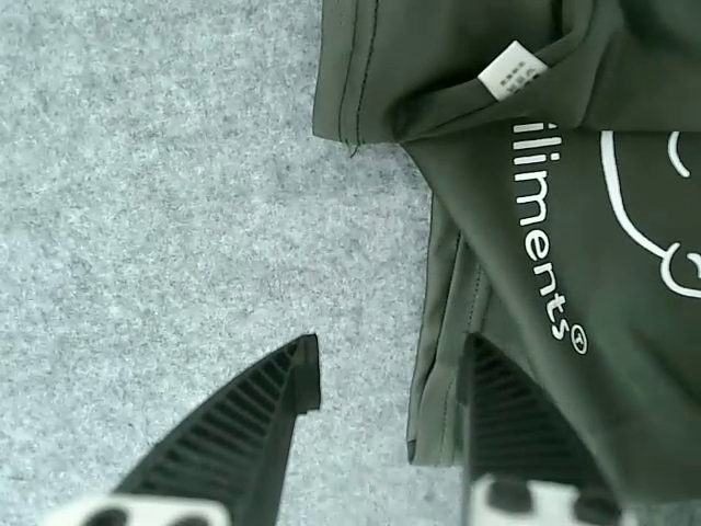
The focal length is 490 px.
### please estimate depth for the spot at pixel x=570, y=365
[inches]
~7 in

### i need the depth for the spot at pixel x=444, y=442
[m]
~0.23 m

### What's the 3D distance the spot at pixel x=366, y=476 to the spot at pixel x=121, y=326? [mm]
~135 mm

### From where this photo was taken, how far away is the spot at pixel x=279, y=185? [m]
~0.20 m

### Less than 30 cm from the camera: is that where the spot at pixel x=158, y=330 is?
yes

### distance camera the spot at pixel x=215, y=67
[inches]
~8 in

